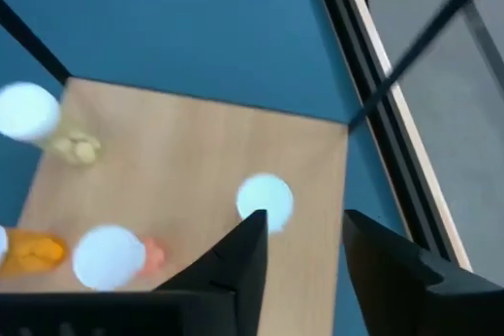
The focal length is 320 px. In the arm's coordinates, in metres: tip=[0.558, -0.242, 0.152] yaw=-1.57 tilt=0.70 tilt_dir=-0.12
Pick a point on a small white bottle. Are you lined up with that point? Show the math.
Small white bottle: at (25, 117)
Spot straight below the gripper: (284, 252)
Error right in the picture ≈ -0.124 m
Error up in the picture ≈ 0.053 m
Picture right, in the arm's axes = (cos(yaw), sin(yaw)) = (cos(-1.57), sin(-1.57)) = (0.001, -1.000)
Picture up, in the arm's axes = (-sin(yaw), cos(yaw)) = (1.000, 0.001)
Move = error right * picture right + error up * picture up = -0.124 * (0.001, -1.000) + 0.053 * (1.000, 0.001) = (0.053, 0.124) m
Goal = tip + move = (0.558, -0.242) + (0.053, 0.124) = (0.611, -0.118) m
Distance to move = sqrt(0.053^2 + 0.124^2) = 0.135 m
Lined up (within 0.02 m)? 0.135 >= 0.02, so no
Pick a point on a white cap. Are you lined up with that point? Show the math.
White cap: at (109, 252)
Spot straight below the gripper: (284, 252)
Error right in the picture ≈ -0.080 m
Error up in the picture ≈ -0.006 m
Picture right, in the arm's axes = (cos(yaw), sin(yaw)) = (cos(-1.57), sin(-1.57)) = (0.001, -1.000)
Picture up, in the arm's axes = (-sin(yaw), cos(yaw)) = (1.000, 0.001)
Move = error right * picture right + error up * picture up = -0.080 * (0.001, -1.000) + (-0.006) * (1.000, 0.001) = (-0.006, 0.080) m
Goal = tip + move = (0.558, -0.242) + (-0.006, 0.080) = (0.552, -0.162) m
Distance to move = sqrt((-0.006)^2 + 0.080^2) = 0.080 m
Lined up (within 0.02 m)? 0.080 >= 0.02, so no
